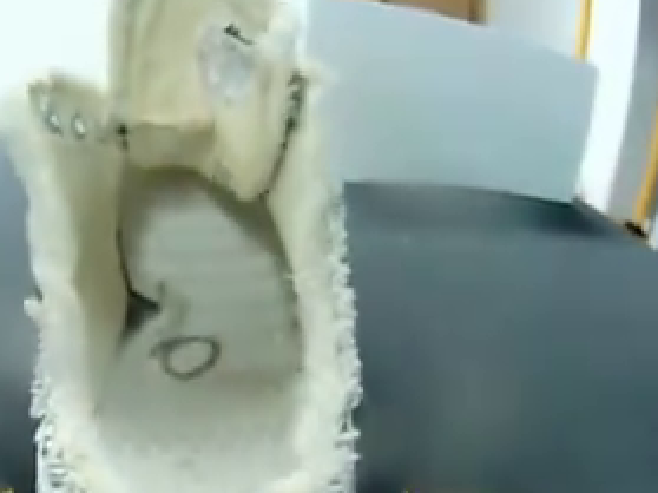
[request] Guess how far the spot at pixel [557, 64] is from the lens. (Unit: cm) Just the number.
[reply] 40.0
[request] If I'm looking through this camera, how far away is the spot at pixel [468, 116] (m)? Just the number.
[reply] 0.395
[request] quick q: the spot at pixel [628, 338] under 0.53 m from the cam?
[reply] Yes
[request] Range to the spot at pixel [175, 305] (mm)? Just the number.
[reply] 154
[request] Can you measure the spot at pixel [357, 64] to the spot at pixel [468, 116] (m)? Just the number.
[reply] 0.106
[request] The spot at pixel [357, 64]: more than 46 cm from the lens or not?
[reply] No
